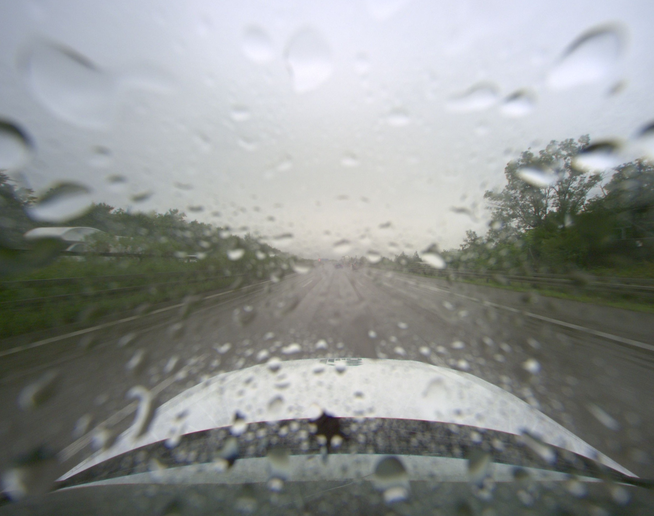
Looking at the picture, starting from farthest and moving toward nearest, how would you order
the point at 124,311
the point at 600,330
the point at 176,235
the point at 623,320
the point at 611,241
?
the point at 176,235, the point at 611,241, the point at 124,311, the point at 623,320, the point at 600,330

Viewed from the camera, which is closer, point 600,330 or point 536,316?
point 600,330

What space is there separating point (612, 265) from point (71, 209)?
161ft

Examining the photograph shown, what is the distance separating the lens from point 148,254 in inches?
506

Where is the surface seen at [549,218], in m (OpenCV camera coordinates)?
(30.17, -5.29, 33.92)

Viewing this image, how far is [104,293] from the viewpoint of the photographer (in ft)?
25.7

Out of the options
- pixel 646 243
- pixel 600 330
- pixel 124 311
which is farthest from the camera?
pixel 646 243

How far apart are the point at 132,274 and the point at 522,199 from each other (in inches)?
1853

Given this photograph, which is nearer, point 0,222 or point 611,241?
point 611,241

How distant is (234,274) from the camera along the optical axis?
1805 cm

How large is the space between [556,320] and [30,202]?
3977 cm

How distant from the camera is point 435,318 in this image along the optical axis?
6.80 metres

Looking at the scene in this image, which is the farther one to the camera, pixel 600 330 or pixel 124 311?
pixel 124 311

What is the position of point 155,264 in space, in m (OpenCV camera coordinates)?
(-7.96, 0.29, 12.39)

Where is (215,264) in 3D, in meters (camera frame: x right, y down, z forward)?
(-6.61, 0.42, 15.73)

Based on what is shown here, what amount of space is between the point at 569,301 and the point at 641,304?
67.1 inches

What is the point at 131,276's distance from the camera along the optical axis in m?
10.3

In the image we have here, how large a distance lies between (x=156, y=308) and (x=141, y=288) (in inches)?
33.4

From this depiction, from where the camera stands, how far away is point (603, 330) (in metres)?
5.32

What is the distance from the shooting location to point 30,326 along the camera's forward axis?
6017 mm

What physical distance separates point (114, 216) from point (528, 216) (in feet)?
181

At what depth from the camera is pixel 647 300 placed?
7.78 m

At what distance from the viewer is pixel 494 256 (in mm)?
22420
